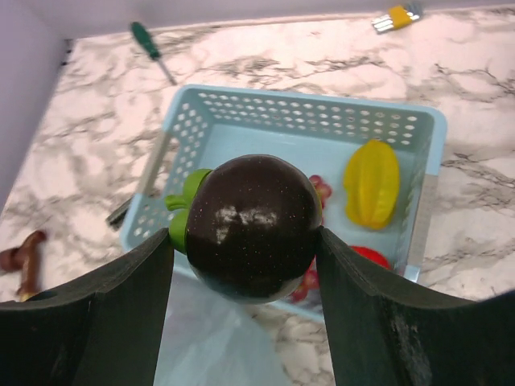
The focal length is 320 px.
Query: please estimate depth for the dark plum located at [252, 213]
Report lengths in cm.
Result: Approximately 12.6 centimetres
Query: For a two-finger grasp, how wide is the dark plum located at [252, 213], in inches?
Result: Approximately 2.2 inches
